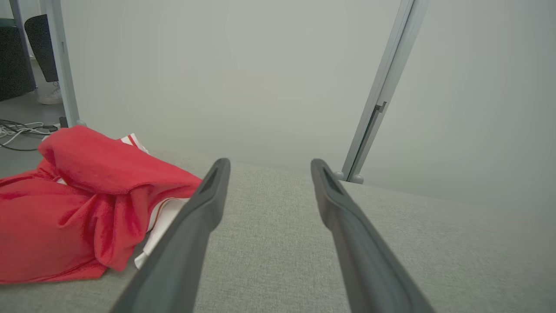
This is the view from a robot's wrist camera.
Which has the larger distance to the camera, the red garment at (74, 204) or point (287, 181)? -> Looks like point (287, 181).
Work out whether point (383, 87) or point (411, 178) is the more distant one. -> Point (411, 178) is deeper.
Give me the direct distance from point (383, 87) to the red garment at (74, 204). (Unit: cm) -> Around 70.7 centimeters.
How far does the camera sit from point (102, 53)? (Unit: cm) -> 64.6 centimeters.
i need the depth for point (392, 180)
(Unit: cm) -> I'd estimate 74.2 centimeters.
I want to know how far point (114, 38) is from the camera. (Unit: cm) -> 62.5 centimeters from the camera.
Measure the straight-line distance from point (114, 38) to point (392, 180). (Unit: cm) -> The distance is about 101.2 centimeters.
